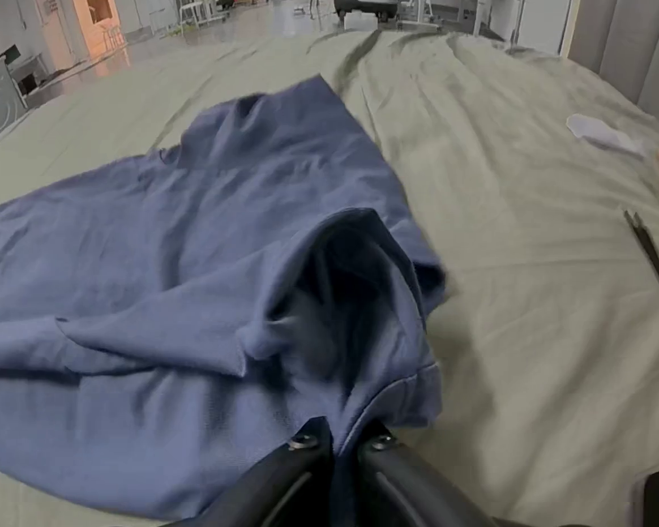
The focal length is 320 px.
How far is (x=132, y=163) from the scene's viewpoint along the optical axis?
292mm

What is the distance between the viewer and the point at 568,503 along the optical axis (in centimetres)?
10.3

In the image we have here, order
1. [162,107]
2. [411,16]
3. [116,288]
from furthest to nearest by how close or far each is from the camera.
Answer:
[411,16], [162,107], [116,288]

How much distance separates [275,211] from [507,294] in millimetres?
170

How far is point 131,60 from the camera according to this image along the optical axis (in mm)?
3455

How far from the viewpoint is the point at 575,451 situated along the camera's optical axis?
0.391ft

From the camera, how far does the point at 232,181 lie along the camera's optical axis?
258 mm

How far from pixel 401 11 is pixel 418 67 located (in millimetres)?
3953

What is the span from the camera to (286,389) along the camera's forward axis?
0.144 m

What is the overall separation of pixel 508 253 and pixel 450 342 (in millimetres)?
86

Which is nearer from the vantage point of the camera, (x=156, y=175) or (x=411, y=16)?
(x=156, y=175)

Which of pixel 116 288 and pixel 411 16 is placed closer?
pixel 116 288

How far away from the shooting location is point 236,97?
396mm

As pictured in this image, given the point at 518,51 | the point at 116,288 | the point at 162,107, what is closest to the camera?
the point at 116,288

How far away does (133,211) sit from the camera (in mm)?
250

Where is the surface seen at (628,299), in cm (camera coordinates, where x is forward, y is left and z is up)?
(17.2, -22.6, -2.3)

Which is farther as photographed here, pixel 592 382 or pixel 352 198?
pixel 352 198

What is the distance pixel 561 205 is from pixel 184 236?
12.36 inches

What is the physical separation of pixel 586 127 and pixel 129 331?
539 millimetres

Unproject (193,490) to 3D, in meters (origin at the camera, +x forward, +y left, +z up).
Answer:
(0.118, 0.066, -0.105)

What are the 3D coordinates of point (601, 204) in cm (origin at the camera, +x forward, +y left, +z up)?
(23.4, -26.1, 6.2)

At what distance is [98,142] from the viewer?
0.372m

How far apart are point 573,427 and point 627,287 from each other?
131 mm
